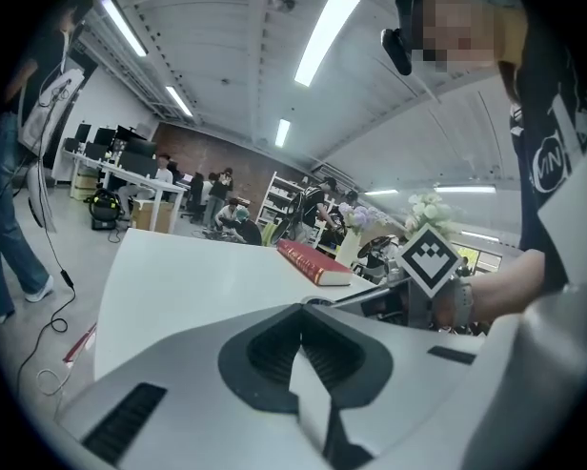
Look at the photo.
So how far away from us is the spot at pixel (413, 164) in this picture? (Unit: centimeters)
Approximately 228.1 cm
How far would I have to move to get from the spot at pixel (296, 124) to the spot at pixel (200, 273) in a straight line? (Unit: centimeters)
Approximately 354.3 cm
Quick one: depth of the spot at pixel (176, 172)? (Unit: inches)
Approximately 85.5 in
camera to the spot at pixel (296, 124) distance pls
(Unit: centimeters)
Approximately 272.0 cm
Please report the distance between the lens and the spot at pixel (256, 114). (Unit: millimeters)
Approximately 2661 mm
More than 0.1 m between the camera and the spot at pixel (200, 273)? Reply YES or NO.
YES
